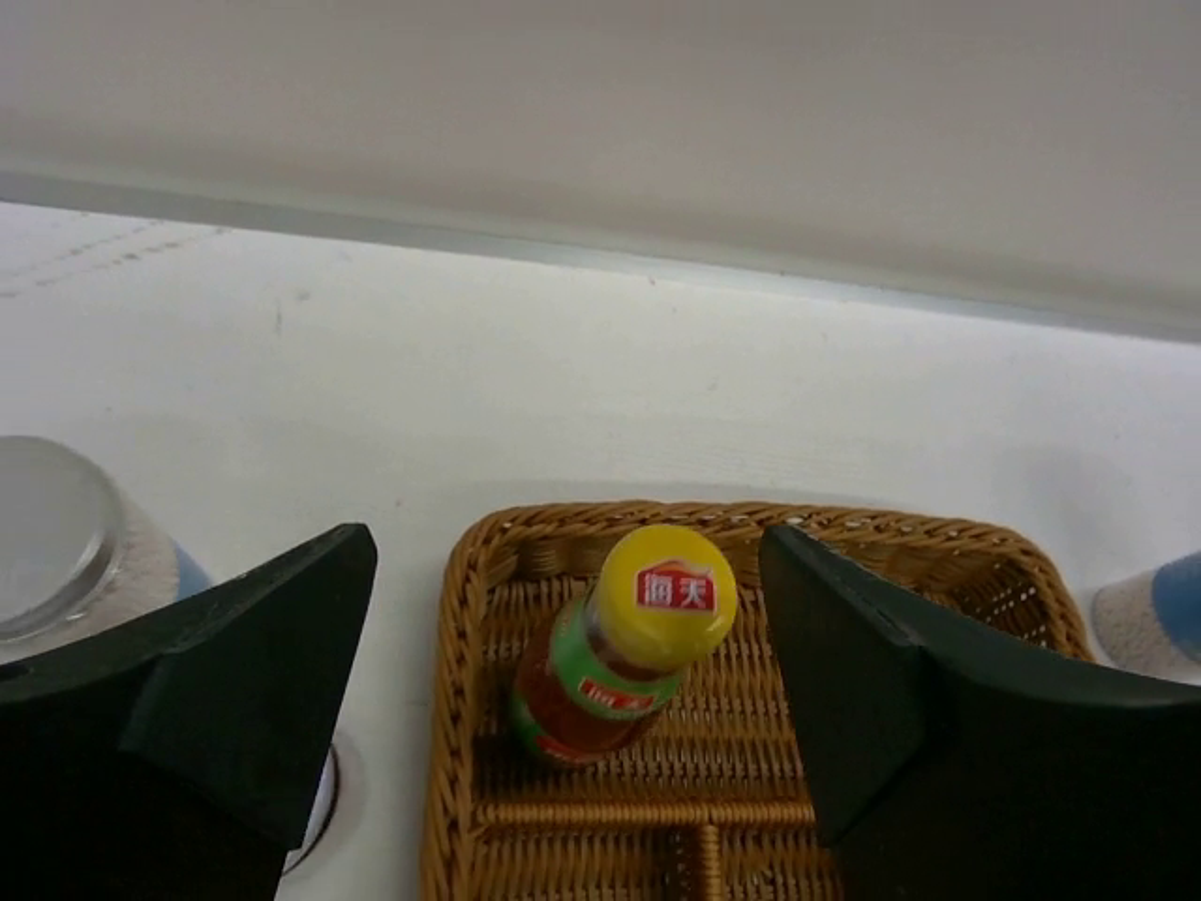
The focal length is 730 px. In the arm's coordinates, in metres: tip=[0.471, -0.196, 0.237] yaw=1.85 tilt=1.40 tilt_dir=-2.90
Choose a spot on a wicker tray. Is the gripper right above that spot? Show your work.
Wicker tray: pixel (699, 811)
Going straight down, the gripper lands at: (490, 724)
Error right in the image ≈ 0.077 m
Error up in the image ≈ -0.039 m
Image right, in the arm's axes = (cos(yaw), sin(yaw)) = (cos(1.85), sin(1.85)) = (-0.276, 0.961)
Image up, in the arm's axes = (-sin(yaw), cos(yaw)) = (-0.961, -0.276)
Move = error right × image right + error up × image up = 0.077 × (-0.276, 0.961) + (-0.039) × (-0.961, -0.276) = (0.016, 0.085) m
Goal = tip + move = (0.471, -0.196) + (0.016, 0.085) = (0.487, -0.111) m
Length of the move = √(0.016² + 0.085²) = 0.086 m
Lined up (within 0.02 m)? 0.086 ≥ 0.02, so no
